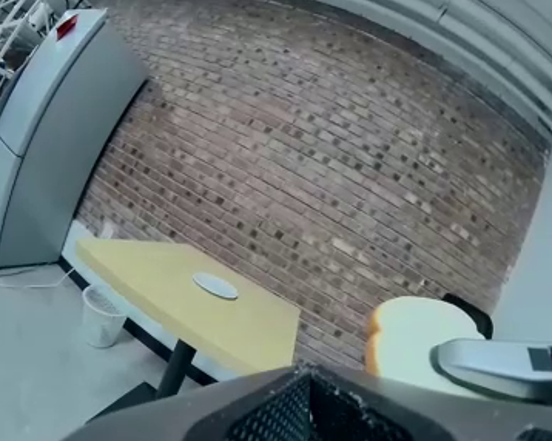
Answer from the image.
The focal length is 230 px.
If I'm looking through this camera, how far away is the surface at [483, 193]? 109.0 cm
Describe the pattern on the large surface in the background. rows of brown bricks, some darker
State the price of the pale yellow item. can't tell from the photo
Between the small bin at [99, 312] and the surface at [215, 105], what's closest to the camera? The small bin at [99, 312]
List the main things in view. brick wall, table, white oval plate, white bin, grey cabinet, bread-slice-shaped object, gripper
What's the range from the camera to the surface at [386, 50]? 129.7 cm
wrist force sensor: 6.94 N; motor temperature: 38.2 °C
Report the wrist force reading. 6.94 N
